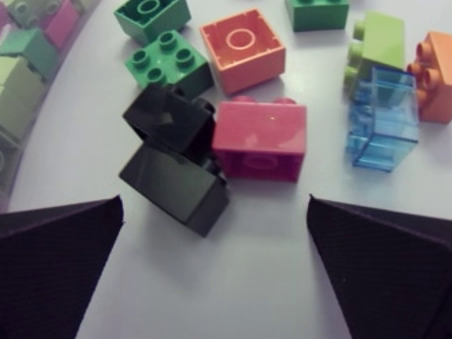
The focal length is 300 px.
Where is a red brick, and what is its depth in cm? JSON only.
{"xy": [259, 138], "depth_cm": 10.0}
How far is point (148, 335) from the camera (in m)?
0.101
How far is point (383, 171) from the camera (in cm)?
11.6
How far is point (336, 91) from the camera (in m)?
0.139
